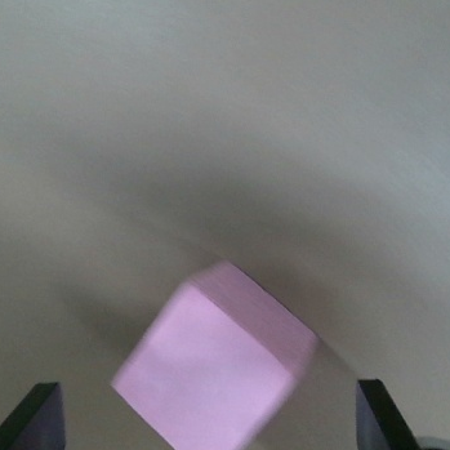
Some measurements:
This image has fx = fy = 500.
How wide is the pink matte foam cube seen at (222, 357), for grasping purposes?
Answer: My estimate is 0.060 m.
